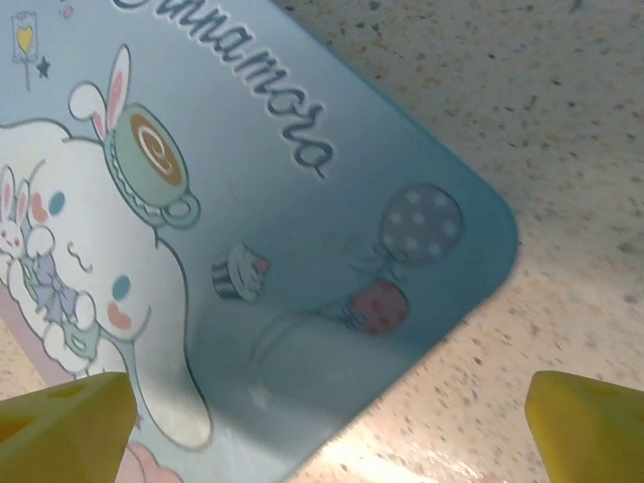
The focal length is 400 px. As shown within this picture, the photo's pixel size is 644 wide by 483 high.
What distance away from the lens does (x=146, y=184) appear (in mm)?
107

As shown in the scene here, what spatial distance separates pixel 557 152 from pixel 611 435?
0.335 ft

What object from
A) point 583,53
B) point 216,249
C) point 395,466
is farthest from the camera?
point 395,466

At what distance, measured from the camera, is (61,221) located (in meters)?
0.117

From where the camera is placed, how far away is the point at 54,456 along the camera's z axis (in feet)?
0.227

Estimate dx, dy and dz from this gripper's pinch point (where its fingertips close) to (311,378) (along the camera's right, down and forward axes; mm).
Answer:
(-4, -3, 1)

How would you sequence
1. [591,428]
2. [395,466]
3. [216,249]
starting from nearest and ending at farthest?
[591,428], [216,249], [395,466]

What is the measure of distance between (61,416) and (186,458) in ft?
0.152

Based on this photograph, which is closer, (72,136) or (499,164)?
(72,136)

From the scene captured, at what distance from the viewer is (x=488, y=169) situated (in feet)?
0.478

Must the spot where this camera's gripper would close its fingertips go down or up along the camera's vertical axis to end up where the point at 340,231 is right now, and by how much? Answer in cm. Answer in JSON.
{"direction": "up", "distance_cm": 3.8}

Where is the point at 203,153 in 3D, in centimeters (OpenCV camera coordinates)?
(-3.0, -2.3, 10.0)

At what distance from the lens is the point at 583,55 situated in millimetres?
134

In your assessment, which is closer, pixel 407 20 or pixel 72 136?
pixel 72 136

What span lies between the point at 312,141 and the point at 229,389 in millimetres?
66

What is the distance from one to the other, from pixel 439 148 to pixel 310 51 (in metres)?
0.037

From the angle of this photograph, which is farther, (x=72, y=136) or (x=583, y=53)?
(x=583, y=53)

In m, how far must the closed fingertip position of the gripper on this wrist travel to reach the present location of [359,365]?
0.010

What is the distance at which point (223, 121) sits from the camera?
9.8 cm

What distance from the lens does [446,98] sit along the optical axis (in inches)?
5.90

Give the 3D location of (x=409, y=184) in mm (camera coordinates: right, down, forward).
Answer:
(18, -13, 85)

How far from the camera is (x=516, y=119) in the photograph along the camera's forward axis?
14.2 centimetres

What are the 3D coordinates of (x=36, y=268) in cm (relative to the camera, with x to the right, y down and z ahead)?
(-9.0, 0.7, 12.2)

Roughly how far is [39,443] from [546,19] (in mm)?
185

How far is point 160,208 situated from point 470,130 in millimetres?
113

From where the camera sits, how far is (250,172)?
96 mm

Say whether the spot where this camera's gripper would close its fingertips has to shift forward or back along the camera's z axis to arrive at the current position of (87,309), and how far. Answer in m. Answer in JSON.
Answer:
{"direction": "forward", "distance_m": 0.023}
